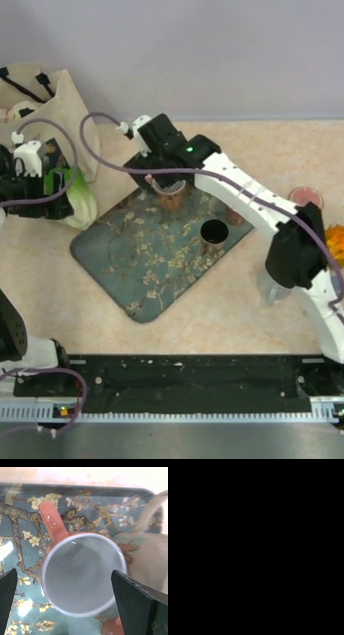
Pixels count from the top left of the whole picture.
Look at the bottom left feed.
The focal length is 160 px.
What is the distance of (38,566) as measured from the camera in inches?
9.29

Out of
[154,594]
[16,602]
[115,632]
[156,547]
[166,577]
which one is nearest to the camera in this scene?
[154,594]

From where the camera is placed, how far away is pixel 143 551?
174 mm

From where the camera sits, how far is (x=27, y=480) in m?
0.21

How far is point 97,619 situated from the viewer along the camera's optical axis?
0.29 m

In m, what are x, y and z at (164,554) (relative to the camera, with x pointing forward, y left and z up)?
(0.146, -0.070, -0.003)

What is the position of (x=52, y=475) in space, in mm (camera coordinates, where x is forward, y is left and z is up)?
(221, 46, 107)

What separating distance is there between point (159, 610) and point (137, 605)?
23mm

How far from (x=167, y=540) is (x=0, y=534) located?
20.3 cm

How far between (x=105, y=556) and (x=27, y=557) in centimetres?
11.9

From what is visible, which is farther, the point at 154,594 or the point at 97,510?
the point at 97,510

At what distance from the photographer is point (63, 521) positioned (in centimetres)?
23.4

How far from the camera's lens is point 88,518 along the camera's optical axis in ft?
0.81

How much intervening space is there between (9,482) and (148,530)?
231 mm

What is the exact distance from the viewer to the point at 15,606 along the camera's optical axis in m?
0.24

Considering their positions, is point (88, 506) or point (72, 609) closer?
point (72, 609)

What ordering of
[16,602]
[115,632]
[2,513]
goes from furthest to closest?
[115,632] → [16,602] → [2,513]

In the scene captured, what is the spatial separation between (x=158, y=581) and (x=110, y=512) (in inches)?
5.69

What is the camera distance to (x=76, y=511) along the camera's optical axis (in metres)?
0.24

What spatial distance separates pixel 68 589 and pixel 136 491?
18.2 cm

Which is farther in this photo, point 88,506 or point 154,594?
point 88,506

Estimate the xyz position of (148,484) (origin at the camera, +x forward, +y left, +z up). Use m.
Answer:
(0.268, -0.103, 0.108)

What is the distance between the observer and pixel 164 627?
7.3cm
